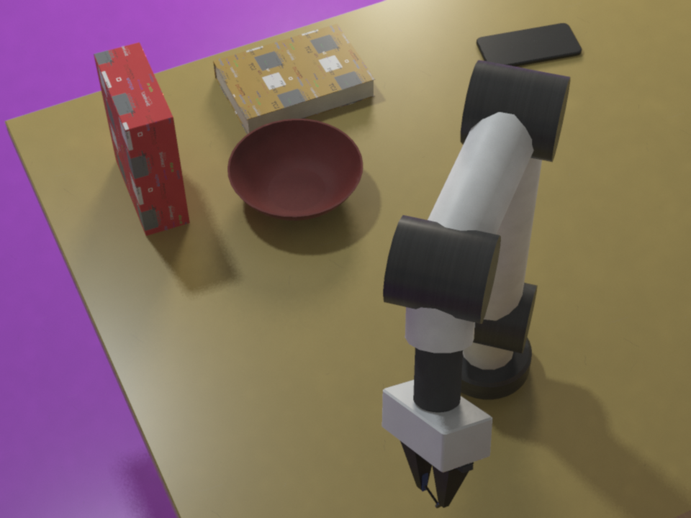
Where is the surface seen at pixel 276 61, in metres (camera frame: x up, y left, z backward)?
(0.296, 0.104, -1.941)

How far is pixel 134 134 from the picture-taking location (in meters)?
1.622

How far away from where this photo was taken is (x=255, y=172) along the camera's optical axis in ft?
5.978

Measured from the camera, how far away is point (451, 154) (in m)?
1.861

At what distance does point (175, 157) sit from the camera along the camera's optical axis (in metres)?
1.679

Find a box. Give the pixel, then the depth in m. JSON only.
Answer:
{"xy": [142, 137], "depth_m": 1.632}

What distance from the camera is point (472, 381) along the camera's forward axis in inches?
61.76

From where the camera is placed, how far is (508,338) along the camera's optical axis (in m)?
1.504

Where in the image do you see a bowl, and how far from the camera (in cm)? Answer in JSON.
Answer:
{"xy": [295, 168], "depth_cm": 184.0}

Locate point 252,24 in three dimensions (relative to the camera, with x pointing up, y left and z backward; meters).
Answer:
(0.551, 0.219, -3.052)

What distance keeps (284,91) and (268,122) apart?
55 mm

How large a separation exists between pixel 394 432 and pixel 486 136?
300mm

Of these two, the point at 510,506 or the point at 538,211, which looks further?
the point at 538,211

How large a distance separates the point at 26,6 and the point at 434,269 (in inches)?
87.06

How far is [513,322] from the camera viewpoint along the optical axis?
58.85 inches

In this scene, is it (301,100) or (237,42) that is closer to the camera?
(301,100)

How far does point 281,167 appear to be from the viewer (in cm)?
184.0

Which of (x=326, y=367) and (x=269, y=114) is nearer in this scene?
(x=326, y=367)

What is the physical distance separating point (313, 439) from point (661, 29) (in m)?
0.916
